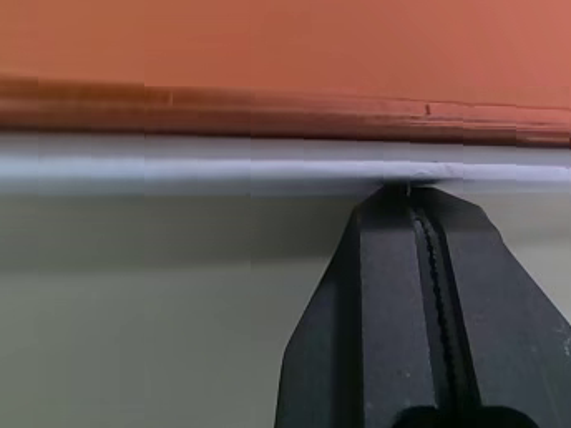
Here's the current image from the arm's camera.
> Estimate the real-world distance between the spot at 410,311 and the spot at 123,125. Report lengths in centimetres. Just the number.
3.7
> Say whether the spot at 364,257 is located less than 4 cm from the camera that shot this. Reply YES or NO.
NO.
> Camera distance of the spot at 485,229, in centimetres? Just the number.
7.4
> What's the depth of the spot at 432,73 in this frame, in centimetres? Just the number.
8.6
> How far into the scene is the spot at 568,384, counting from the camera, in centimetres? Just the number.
6.0
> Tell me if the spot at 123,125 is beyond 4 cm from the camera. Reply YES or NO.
YES.
